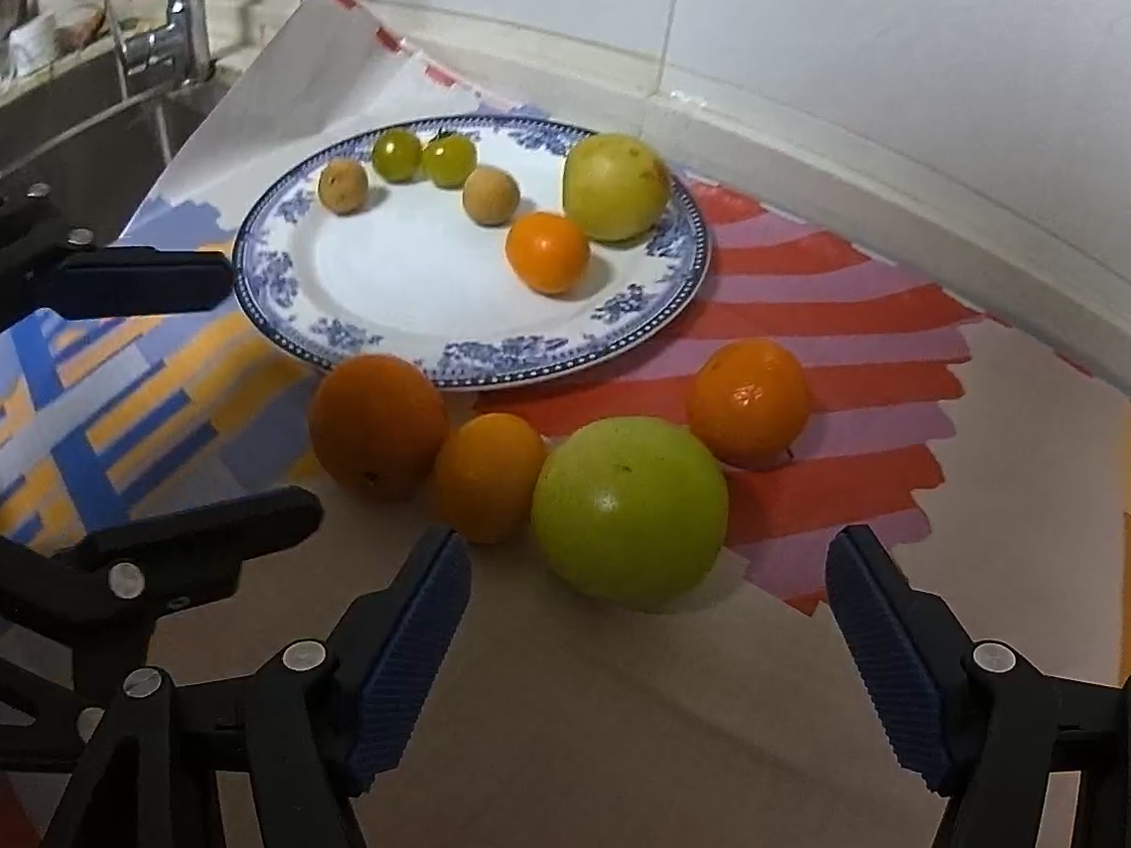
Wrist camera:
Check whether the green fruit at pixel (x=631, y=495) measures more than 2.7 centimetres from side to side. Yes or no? Yes
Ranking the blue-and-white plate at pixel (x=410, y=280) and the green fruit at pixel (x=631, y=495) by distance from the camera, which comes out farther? blue-and-white plate
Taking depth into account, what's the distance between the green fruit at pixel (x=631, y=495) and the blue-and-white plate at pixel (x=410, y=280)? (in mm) 156
